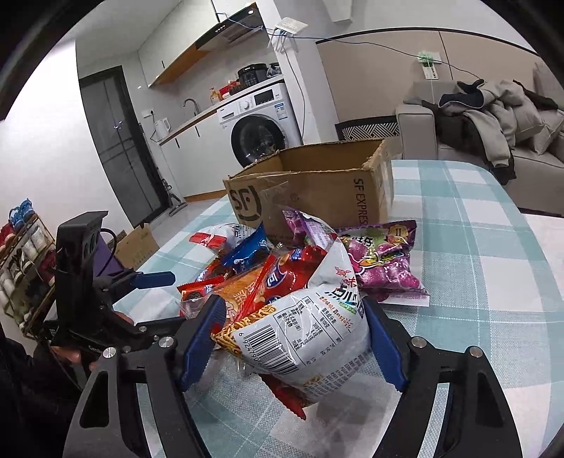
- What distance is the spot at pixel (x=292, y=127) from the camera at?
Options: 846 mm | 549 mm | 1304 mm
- 1304 mm
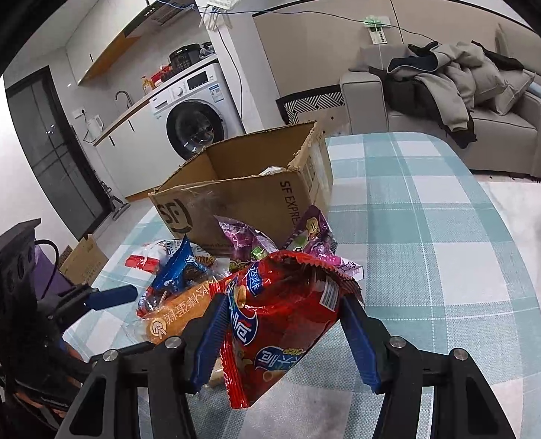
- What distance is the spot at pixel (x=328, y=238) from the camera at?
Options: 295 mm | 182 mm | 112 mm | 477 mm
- 182 mm
